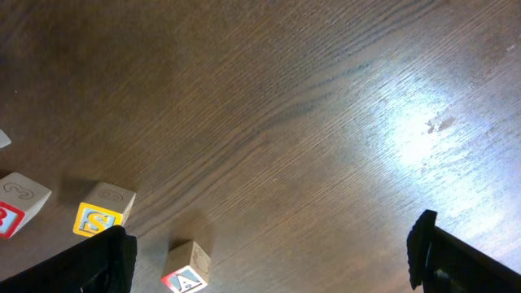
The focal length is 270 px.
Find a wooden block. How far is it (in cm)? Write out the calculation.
Pixel: (103, 211)
Edge pixels: (80, 204), (126, 219)
Size in pixels = sqrt((126 - 80)**2 + (219 - 204)**2) = 48 px
True size ~ 3.3 cm
Depth = focal length * true size / size in pixels = 270 * 3.3 / 48 = 18.6 cm
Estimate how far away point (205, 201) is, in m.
0.23
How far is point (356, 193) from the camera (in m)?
0.25
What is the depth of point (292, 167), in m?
0.23
